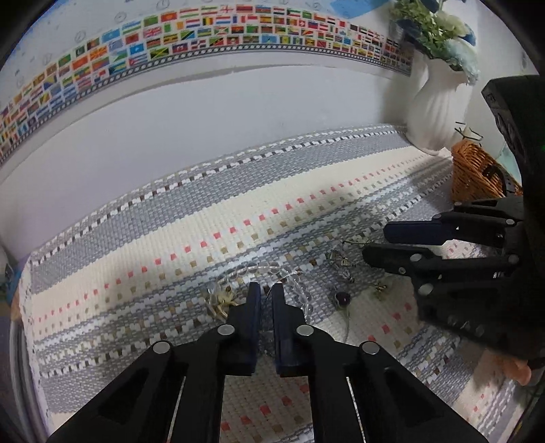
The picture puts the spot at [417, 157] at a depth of 25.4 centimetres.
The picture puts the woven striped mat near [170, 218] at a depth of 16.4 centimetres.
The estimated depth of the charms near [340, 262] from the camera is 14.5 centimetres.
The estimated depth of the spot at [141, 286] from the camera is 12.9 centimetres.
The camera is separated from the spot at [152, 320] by 11.5 centimetres.
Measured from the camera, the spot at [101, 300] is 11.8 centimetres away.
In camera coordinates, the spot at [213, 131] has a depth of 20.4 centimetres.
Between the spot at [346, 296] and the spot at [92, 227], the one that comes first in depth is the spot at [346, 296].
